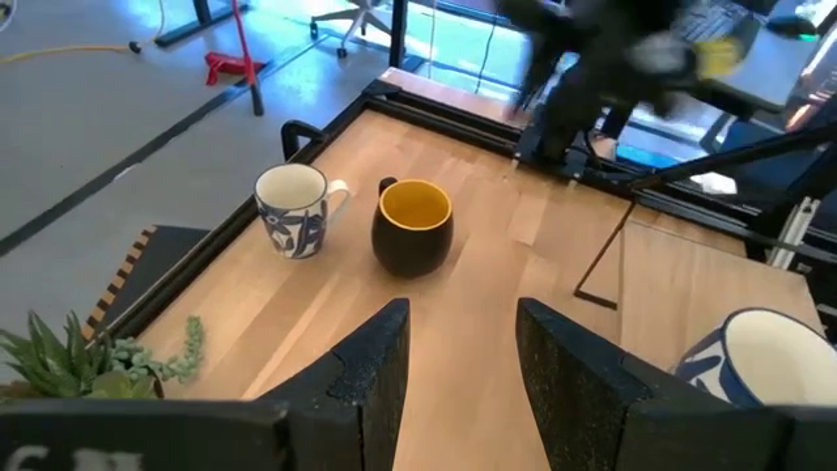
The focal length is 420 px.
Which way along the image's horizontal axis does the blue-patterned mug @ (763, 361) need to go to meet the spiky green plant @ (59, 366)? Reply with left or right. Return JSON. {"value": "left"}
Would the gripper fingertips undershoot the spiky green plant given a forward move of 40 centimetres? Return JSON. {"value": false}
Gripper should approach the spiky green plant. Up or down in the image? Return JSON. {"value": "down"}
